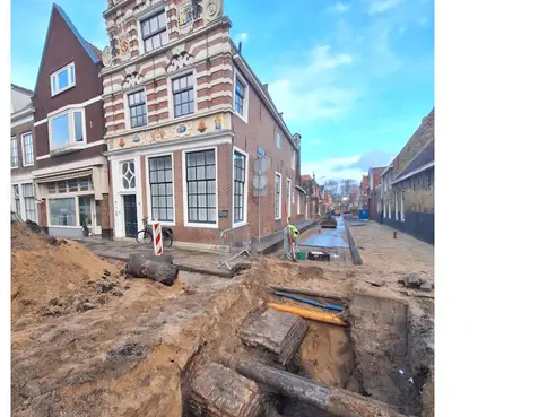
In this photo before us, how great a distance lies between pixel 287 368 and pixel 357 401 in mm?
1340

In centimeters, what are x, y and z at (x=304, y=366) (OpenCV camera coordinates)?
(41, 262, 415)

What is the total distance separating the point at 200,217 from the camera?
24.4 ft

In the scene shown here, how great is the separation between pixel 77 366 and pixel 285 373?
2318 millimetres

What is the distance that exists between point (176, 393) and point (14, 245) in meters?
3.46

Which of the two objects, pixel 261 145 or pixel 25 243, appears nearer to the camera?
pixel 25 243

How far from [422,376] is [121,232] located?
9030 millimetres

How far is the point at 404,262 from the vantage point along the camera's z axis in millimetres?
6910

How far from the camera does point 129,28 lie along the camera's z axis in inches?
302

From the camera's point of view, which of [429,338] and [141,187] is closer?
[429,338]

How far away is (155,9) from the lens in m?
7.46

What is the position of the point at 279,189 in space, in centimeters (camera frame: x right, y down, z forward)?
(-1, -98, 1318)

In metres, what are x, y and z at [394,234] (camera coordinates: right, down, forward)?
(4.69, 1.13, 11.61)

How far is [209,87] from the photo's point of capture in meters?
7.14

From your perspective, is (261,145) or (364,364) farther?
(261,145)

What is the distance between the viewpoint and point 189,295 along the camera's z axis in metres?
3.72

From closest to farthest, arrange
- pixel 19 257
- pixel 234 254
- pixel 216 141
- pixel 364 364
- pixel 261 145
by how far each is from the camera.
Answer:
pixel 19 257 < pixel 364 364 < pixel 234 254 < pixel 216 141 < pixel 261 145

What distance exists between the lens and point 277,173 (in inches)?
501

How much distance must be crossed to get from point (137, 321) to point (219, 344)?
115 centimetres

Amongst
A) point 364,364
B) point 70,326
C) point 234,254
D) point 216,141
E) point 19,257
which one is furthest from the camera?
point 216,141

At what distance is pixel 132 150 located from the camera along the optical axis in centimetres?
780

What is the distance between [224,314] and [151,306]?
3.49 ft

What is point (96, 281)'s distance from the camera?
3.71 m
